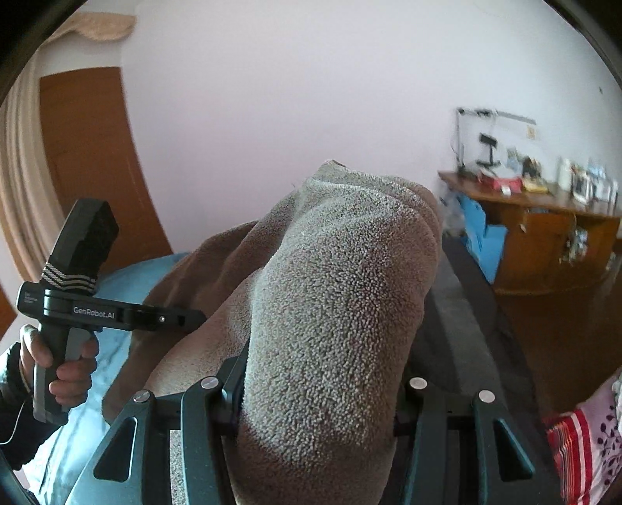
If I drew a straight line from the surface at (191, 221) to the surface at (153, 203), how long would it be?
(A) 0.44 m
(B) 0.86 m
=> A
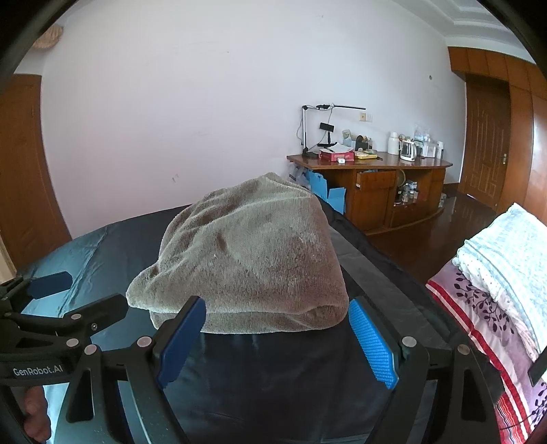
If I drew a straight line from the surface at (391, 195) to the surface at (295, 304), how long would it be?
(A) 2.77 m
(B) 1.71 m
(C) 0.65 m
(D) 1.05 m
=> B
